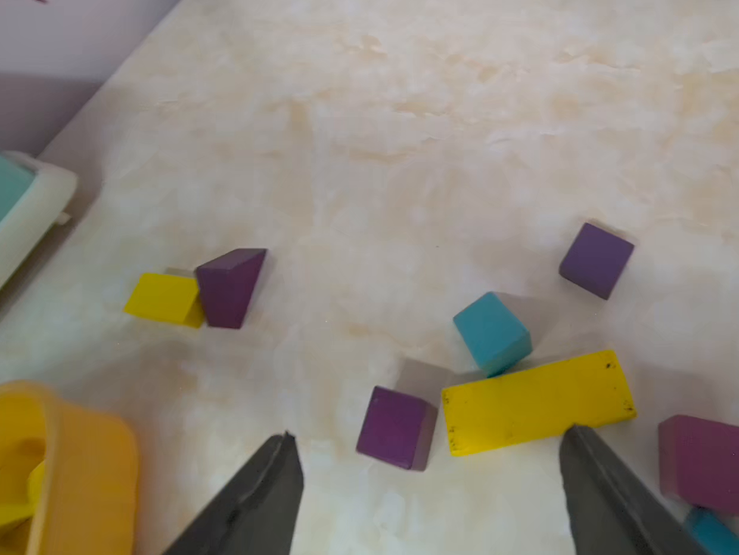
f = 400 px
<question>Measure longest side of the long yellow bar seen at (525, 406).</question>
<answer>90 millimeters</answer>
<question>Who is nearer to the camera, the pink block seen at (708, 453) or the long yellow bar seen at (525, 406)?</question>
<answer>the pink block</answer>
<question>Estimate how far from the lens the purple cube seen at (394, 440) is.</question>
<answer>191 millimeters</answer>
